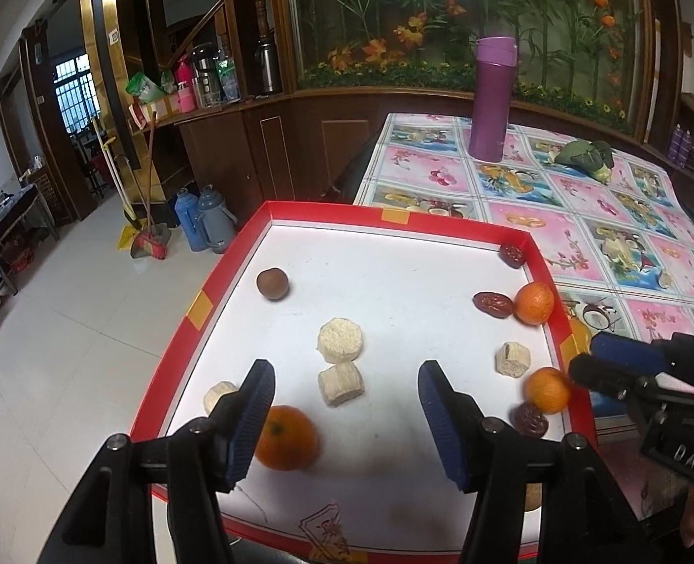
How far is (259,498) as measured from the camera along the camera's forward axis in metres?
0.128

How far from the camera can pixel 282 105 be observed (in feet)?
4.078

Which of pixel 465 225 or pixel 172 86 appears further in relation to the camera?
pixel 172 86

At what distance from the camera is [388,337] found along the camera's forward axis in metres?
0.202

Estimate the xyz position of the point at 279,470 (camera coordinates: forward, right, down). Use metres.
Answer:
(0.131, -0.035, 0.096)

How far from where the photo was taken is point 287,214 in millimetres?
291

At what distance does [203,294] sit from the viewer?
20.0 cm

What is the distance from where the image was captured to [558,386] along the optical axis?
143mm

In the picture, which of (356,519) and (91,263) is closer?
(356,519)

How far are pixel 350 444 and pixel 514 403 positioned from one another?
10.5cm

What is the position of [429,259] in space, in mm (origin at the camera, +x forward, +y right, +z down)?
(260, 72, -20)

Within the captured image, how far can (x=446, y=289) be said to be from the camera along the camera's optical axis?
0.234 meters

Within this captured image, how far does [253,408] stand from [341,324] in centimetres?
10.4

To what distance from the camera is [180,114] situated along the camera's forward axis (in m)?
1.297

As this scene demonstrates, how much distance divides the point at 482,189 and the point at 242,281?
326 mm

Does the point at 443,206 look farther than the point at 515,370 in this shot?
Yes

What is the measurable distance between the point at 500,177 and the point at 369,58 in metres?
1.075

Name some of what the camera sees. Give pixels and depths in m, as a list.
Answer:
- red-rimmed white tray (231, 268): 0.234 m
- purple flask (491, 96): 0.375 m
- green vegetable (588, 158): 0.408 m
- date (493, 304): 0.209 m
- brown round fruit (272, 283): 0.216 m
